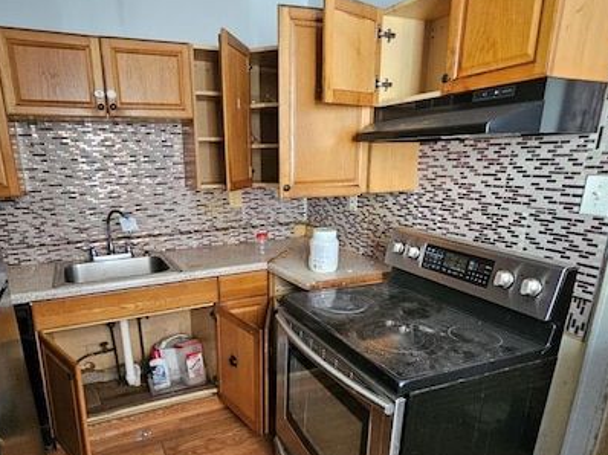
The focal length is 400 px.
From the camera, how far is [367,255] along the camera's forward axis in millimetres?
2346

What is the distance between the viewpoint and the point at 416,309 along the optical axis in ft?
5.31

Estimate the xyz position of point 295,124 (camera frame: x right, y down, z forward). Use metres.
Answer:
(-0.05, -0.44, 1.87)

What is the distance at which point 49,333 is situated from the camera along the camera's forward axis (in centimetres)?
184

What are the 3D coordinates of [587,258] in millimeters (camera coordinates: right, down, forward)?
(895, 118, 1426)

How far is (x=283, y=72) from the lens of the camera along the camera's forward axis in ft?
5.94

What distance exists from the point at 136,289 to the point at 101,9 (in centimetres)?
146

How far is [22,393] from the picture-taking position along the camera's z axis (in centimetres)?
102

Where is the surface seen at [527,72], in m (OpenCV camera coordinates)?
(0.62, -0.43, 1.33)

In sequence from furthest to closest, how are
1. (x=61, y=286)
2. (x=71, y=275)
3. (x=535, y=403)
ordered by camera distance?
1. (x=71, y=275)
2. (x=61, y=286)
3. (x=535, y=403)

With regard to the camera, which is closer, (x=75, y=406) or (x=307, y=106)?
(x=75, y=406)

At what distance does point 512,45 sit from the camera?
1377 mm

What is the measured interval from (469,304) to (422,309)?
0.56 feet

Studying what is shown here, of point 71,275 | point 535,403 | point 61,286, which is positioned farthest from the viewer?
point 71,275

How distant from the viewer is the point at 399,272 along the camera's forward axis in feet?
6.41

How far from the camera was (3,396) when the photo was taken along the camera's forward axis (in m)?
0.78

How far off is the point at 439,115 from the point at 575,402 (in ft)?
3.63

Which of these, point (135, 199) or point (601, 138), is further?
point (135, 199)

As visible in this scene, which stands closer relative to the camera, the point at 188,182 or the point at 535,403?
the point at 535,403

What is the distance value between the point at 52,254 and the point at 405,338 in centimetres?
193

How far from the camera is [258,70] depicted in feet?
8.13

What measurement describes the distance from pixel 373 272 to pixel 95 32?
6.19 ft

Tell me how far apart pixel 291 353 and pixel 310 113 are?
1.05 metres
